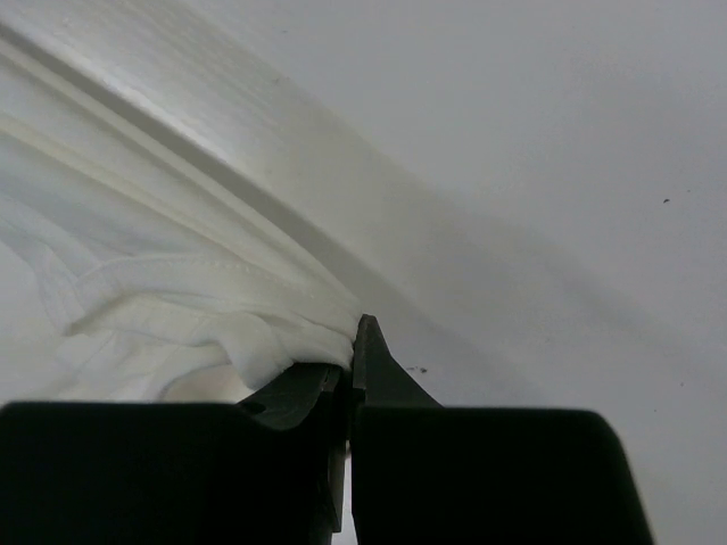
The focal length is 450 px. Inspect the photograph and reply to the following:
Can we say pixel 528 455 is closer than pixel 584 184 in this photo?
Yes

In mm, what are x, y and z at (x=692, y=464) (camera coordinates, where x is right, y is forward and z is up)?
(205, 272, -120)

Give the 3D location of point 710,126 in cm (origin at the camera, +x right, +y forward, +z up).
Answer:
(19.3, 24.1, 8.1)

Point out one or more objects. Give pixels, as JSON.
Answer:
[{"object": "shirt", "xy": [170, 300]}]

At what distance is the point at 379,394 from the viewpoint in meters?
0.083

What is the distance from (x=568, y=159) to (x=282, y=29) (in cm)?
15.5

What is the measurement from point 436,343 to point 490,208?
74 mm

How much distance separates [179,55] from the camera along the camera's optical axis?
18.6 cm

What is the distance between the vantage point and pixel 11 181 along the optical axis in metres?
0.169

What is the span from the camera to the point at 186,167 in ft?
0.627

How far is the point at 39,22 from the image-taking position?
179mm

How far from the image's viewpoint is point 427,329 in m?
0.231

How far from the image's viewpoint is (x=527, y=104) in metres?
0.219

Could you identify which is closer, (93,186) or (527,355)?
(93,186)

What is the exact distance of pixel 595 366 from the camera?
0.252 m

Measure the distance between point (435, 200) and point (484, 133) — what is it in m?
0.040

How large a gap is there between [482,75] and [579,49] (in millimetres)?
58

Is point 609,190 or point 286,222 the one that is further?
point 609,190
